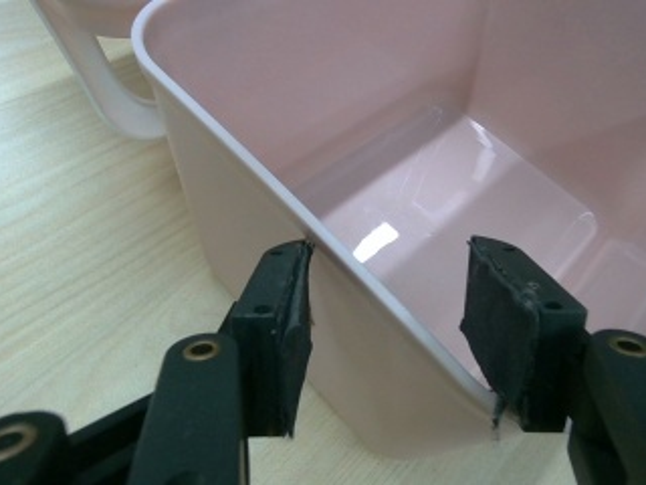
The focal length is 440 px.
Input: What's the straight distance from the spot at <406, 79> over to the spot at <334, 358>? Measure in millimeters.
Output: 183 millimeters
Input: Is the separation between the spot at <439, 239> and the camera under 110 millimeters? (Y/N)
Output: N
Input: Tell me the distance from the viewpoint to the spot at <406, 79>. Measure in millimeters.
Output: 259 millimeters
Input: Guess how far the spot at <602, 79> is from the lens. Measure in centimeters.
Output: 22.1 centimeters
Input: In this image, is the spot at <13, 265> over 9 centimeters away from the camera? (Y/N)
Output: Y
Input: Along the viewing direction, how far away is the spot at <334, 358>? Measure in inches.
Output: 5.8 inches
